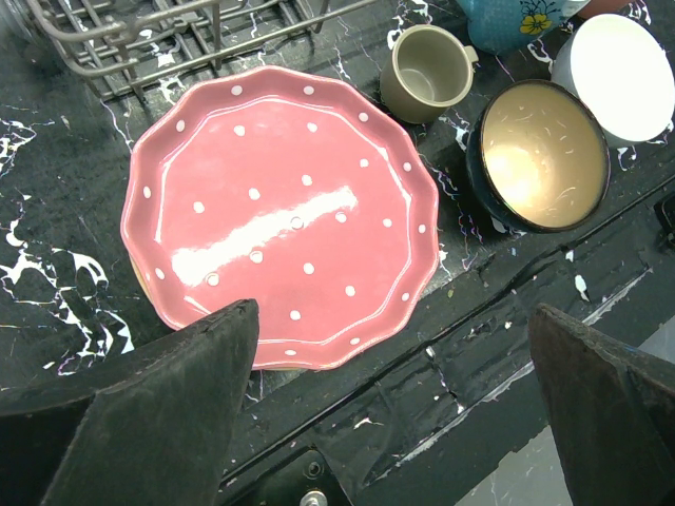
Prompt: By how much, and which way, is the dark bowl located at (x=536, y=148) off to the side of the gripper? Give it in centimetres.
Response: The arm's lateral step to align the jaws with the dark bowl located at (x=536, y=148) is 12.4 centimetres to the right.

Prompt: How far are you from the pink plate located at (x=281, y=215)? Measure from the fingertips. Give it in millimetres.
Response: From the fingertips, the distance to the pink plate located at (x=281, y=215) comes to 170 millimetres.

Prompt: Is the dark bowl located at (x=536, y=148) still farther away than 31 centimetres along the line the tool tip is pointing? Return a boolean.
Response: false

